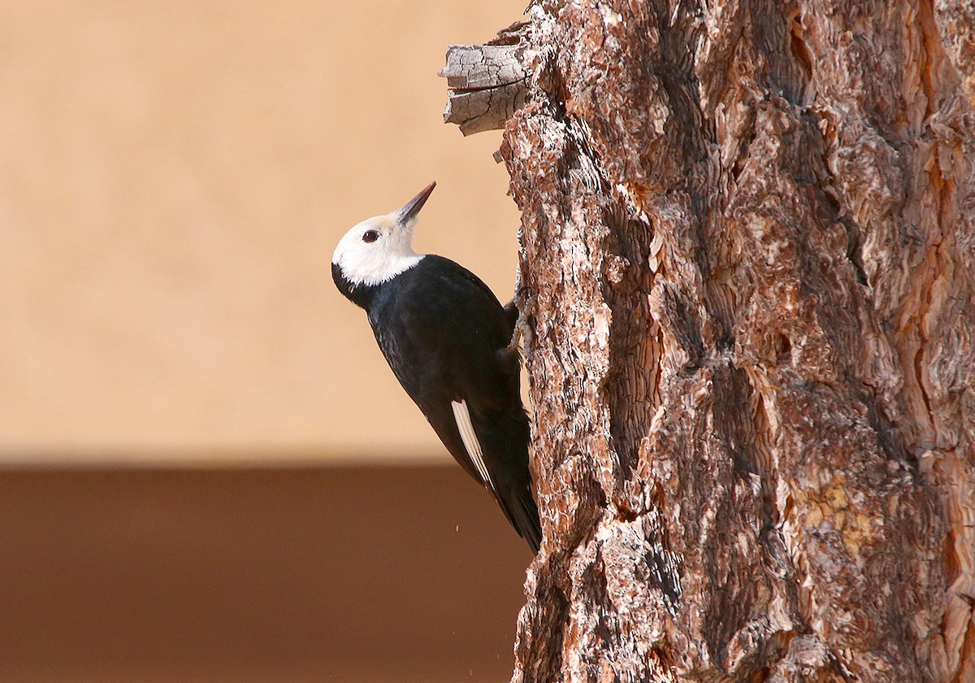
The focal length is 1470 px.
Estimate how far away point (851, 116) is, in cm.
56.6
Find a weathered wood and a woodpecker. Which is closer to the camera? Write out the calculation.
Weathered wood: pixel (486, 82), depth ≈ 69.0 cm
Woodpecker: pixel (445, 352), depth ≈ 82.8 cm
Compare the depths: 69.0 < 82.8
Closer: weathered wood
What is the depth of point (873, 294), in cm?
56.8
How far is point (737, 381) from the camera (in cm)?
58.9
